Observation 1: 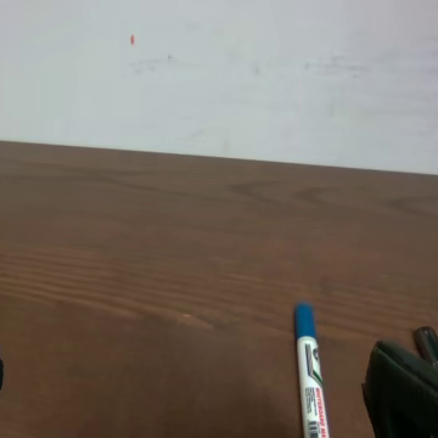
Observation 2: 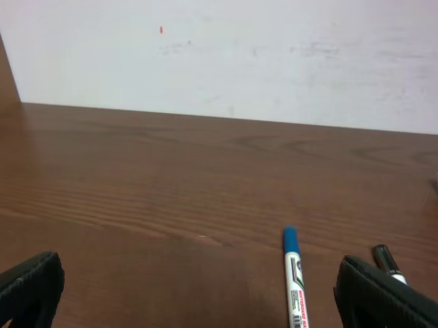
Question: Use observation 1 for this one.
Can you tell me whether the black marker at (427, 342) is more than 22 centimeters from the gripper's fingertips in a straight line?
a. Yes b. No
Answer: a

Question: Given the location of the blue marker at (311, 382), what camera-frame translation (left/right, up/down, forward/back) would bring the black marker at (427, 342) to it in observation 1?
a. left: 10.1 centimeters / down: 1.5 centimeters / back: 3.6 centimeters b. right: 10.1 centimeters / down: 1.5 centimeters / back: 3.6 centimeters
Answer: a

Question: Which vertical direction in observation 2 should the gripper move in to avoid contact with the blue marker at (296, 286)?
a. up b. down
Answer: a

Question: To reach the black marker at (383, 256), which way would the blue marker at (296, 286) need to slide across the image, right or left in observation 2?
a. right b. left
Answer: a

